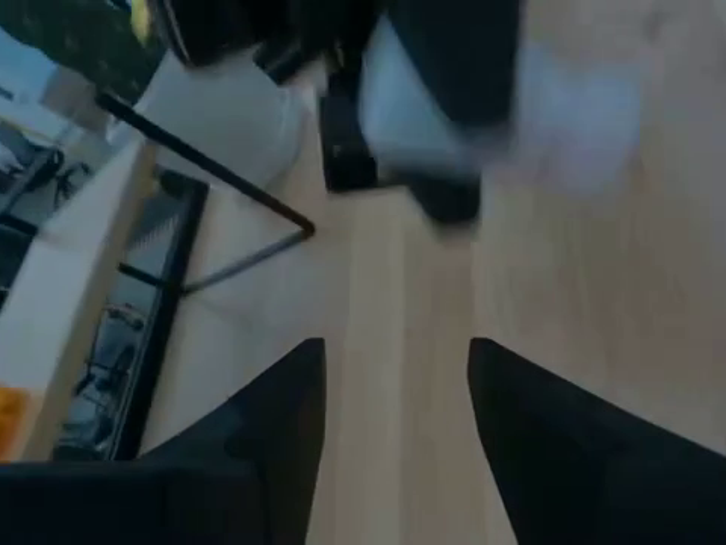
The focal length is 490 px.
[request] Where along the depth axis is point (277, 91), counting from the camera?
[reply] ~0.480 m
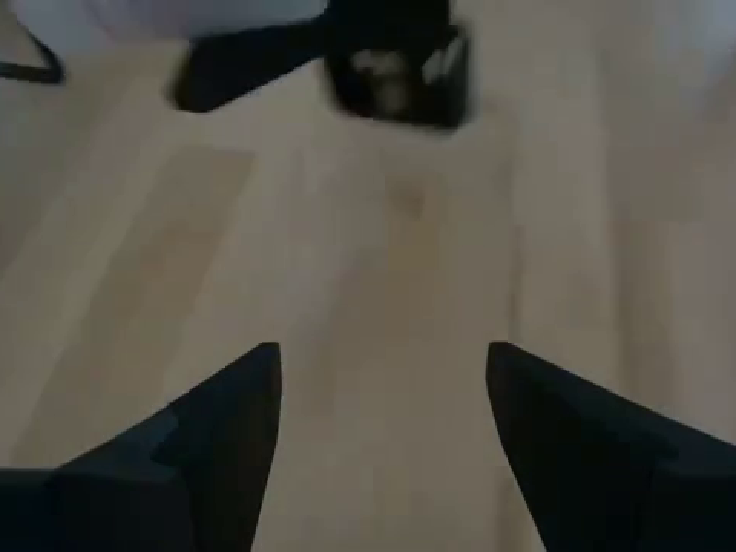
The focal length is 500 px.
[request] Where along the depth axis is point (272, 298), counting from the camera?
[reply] ~0.223 m
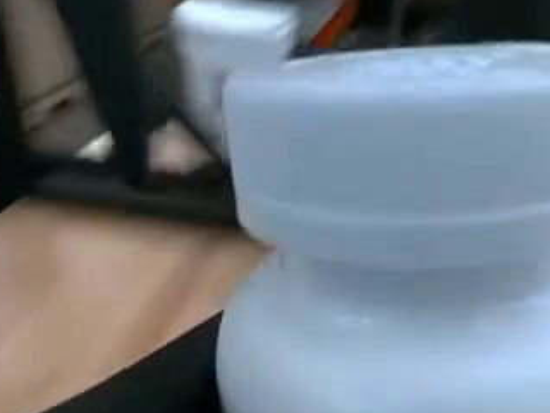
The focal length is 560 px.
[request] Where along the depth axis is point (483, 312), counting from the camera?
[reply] ~0.065 m
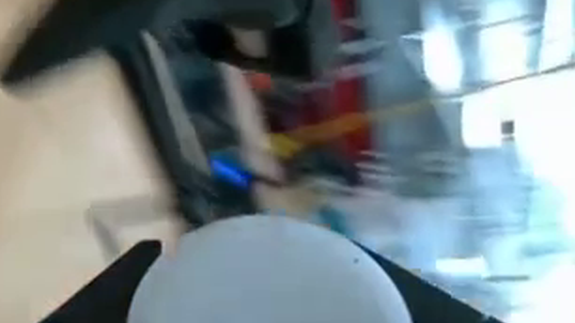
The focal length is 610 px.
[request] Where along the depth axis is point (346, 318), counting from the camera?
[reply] ~0.073 m
